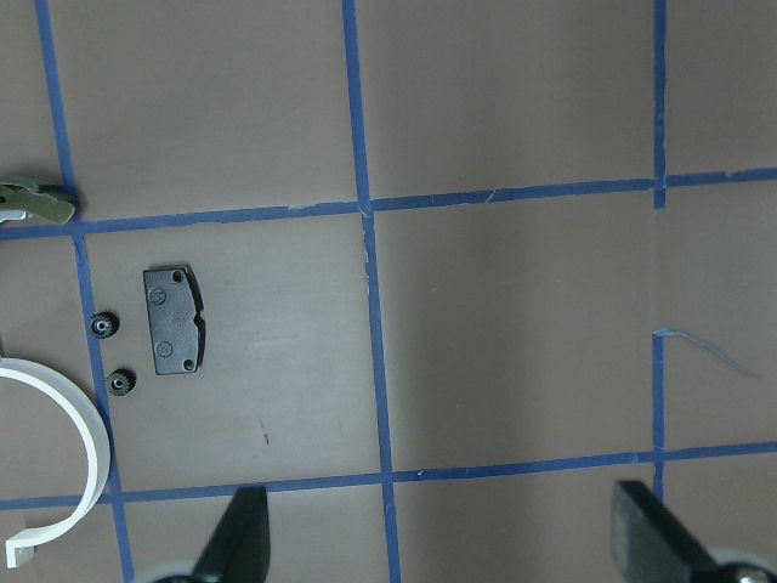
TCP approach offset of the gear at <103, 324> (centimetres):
31.2
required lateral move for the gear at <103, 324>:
left
